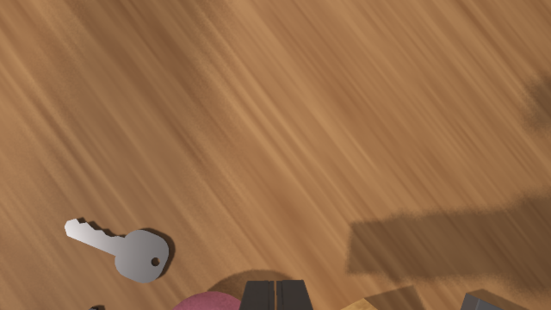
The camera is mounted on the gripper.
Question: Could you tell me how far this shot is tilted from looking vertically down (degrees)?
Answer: 9°

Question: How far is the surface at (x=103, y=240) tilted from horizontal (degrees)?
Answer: 1°

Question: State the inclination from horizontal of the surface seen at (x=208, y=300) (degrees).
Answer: 74°

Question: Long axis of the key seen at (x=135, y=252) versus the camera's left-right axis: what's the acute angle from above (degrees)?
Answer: 23°

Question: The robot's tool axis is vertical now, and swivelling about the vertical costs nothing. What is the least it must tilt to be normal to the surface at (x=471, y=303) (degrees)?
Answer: 90°

